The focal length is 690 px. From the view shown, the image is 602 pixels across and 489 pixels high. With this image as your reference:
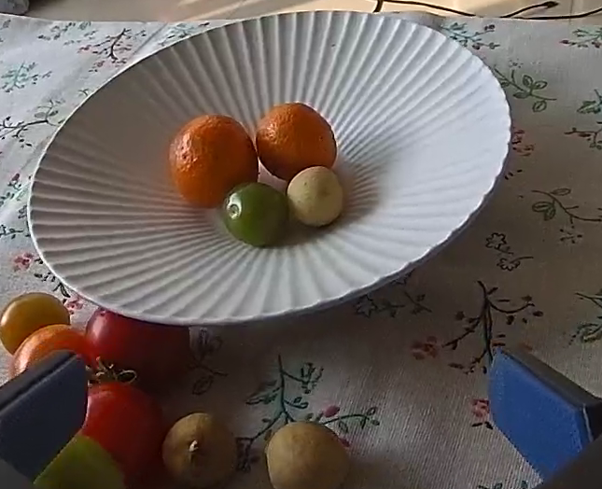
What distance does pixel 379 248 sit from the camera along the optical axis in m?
0.250

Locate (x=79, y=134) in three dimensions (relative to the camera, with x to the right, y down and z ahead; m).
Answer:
(-0.108, -0.053, 0.325)

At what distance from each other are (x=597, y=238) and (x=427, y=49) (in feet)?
0.406

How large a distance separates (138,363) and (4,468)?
0.572 feet

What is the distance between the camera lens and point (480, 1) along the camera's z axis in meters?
1.083

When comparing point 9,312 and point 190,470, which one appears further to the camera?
point 9,312

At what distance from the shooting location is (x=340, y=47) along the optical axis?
1.143 ft

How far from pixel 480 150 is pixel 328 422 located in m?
0.121

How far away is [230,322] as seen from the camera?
0.220m

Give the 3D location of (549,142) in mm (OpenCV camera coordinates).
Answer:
(119, -48, 315)

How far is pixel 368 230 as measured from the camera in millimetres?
269

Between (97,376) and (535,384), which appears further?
(97,376)

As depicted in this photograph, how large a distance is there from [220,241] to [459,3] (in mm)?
936

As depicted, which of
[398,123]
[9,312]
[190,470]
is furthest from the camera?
[398,123]

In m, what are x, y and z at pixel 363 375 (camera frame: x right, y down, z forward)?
(0.022, 0.047, 0.244)

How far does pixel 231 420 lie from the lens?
245mm

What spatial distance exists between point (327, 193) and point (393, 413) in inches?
3.73

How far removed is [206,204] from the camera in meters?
0.300

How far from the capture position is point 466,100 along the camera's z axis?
0.962 feet

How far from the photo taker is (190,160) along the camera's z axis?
292 mm

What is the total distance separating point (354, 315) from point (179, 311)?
69 millimetres

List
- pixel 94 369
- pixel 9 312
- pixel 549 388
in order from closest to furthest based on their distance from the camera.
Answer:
pixel 549 388 → pixel 94 369 → pixel 9 312
